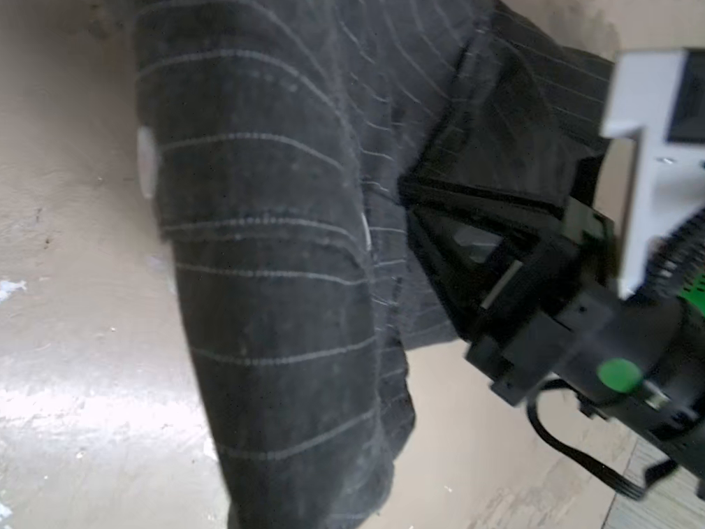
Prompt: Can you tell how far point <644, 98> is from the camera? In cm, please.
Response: about 19 cm

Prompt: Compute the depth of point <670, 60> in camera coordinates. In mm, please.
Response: about 187 mm

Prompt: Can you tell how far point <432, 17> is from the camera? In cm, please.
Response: about 24 cm

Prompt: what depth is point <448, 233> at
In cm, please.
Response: about 26 cm

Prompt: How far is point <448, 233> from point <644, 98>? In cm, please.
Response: about 10 cm

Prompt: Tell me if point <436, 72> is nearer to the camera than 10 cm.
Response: no

